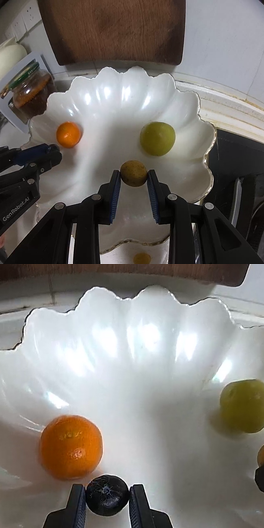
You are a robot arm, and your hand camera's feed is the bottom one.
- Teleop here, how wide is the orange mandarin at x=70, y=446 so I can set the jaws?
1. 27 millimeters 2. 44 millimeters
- 2
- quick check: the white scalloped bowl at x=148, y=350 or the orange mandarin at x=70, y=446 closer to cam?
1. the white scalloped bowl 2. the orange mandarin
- 2
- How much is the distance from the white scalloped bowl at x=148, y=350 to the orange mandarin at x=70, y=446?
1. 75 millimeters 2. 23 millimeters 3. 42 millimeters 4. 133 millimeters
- 4
